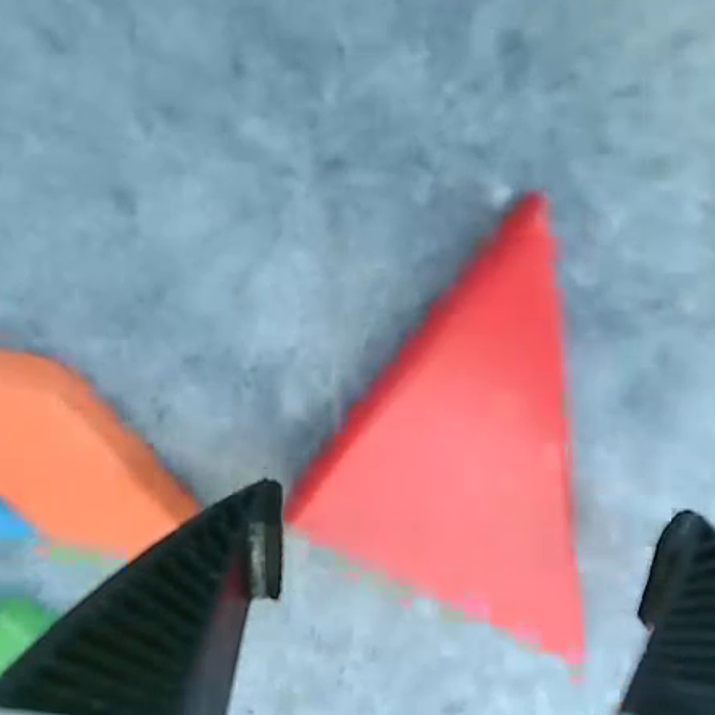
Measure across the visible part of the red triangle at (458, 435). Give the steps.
Real size: about 3.8 cm
Opposite edges: (330, 445), (567, 427)
Size in pixels = sqrt((567 - 330)^2 + (445 - 427)^2) = 238 px
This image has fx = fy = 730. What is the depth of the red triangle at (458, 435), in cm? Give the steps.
Depth = focal length * real size / size in pixels = 730 * 3.8 / 238 = 11.7 cm
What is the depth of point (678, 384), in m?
0.114
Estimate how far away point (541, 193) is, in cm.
9.9
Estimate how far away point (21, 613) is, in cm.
15.3
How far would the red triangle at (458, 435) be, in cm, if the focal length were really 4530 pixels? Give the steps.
Depth = focal length * real size / size in pixels = 4530 * 3.8 / 238 = 72.3 cm
